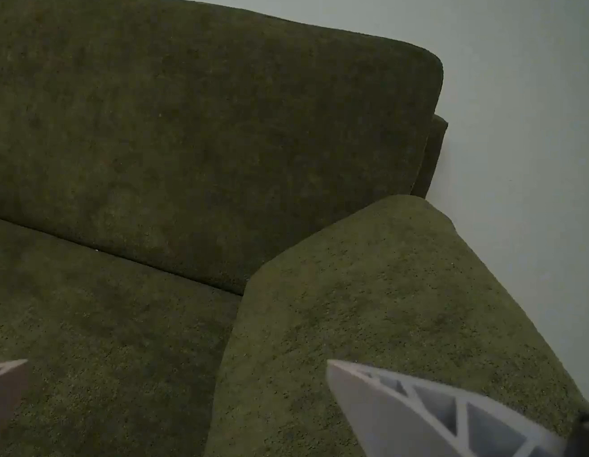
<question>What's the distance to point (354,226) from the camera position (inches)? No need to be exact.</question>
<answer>22 inches</answer>
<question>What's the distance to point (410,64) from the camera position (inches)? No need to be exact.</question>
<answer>28 inches</answer>
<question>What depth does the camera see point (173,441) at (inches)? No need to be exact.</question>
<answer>16 inches</answer>
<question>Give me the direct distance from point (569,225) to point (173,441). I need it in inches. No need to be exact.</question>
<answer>44 inches</answer>
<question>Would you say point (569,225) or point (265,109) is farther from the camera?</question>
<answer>point (569,225)</answer>
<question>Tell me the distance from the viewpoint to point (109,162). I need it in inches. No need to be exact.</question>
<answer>26 inches</answer>
